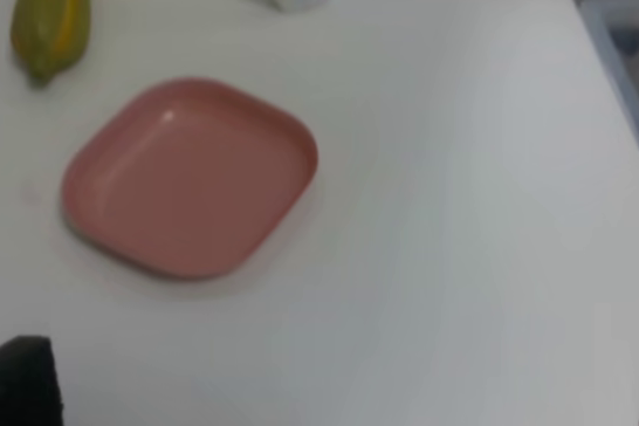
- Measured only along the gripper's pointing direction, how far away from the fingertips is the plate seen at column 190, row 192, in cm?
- 31.8 cm
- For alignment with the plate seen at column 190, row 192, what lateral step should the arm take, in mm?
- left by 97 mm
